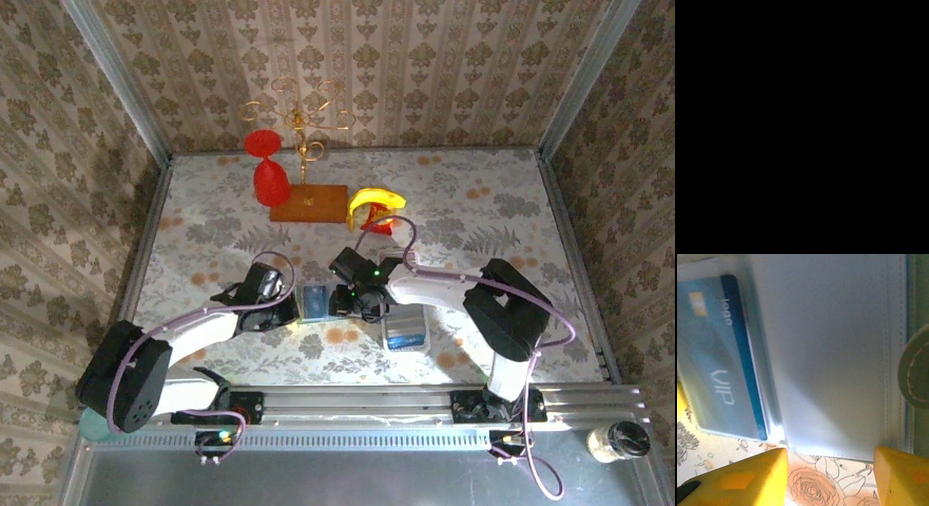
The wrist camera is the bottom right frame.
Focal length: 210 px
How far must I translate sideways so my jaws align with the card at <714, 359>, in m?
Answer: 0.06 m to the left
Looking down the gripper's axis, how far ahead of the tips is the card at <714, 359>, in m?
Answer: roughly 0.03 m
